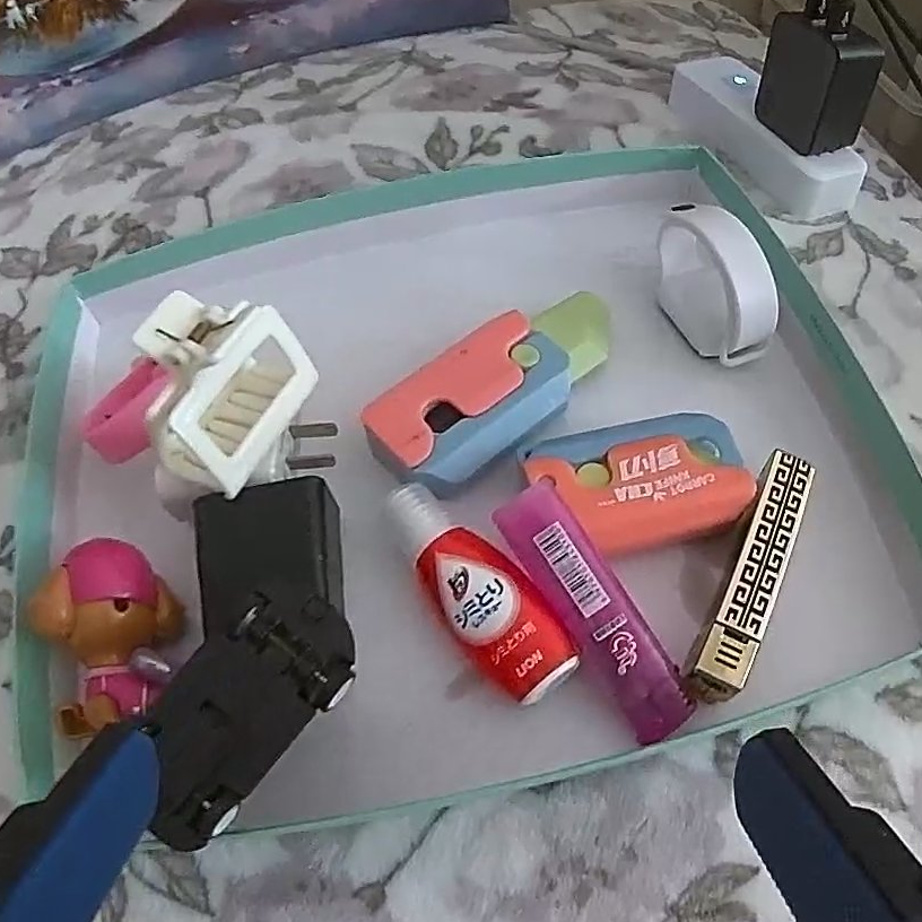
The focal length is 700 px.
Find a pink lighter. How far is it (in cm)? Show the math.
Position in the image: (537, 522)
Endpoints: (520, 494), (672, 732)
Size in pixels = sqrt((672 - 520)^2 + (732 - 494)^2) = 282 px
True size ≈ 8.0 cm
Depth = focal length * true size / size in pixels = 700 * 8.0 / 282 = 19.9 cm
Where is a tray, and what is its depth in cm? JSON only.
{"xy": [385, 272], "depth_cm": 27.8}
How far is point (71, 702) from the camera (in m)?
0.21
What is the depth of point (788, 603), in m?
0.20
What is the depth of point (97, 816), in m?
0.08
